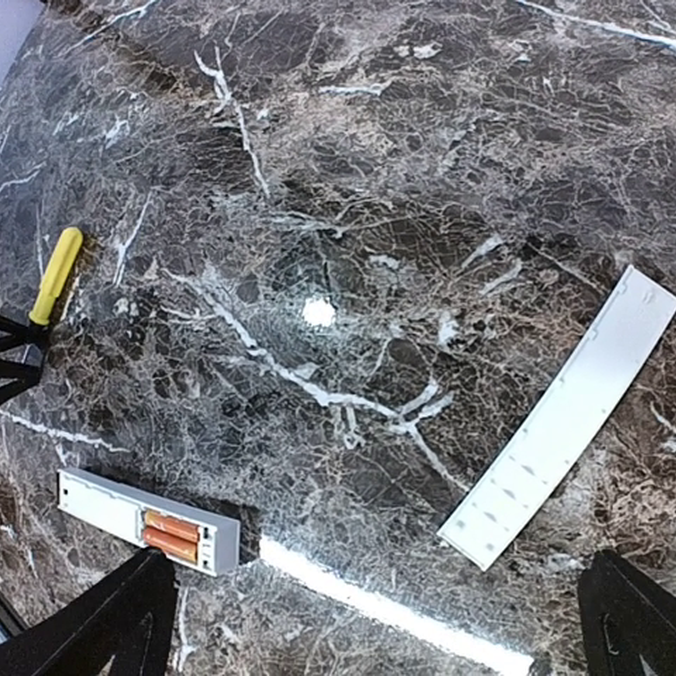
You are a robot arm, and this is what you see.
Operator: A list sorted from nearest to farthest from the camera puts the yellow handle seen at column 61, row 264 before the strip seen at column 603, row 366. Is that order correct or wrong?
Robot: wrong
Operator: Shove the strip seen at column 603, row 366 away from the yellow handle seen at column 61, row 264: does it go left or right in this picture?
Robot: right
Operator: If a fog effect that thickens with distance were added to this image, which of the yellow handle seen at column 61, row 264 or the strip seen at column 603, row 366 would look more washed out?
Robot: the yellow handle
Operator: If a person described the yellow handle seen at column 61, row 264 as being to the left of the strip seen at column 603, row 366 here, did they get it right?
Robot: yes
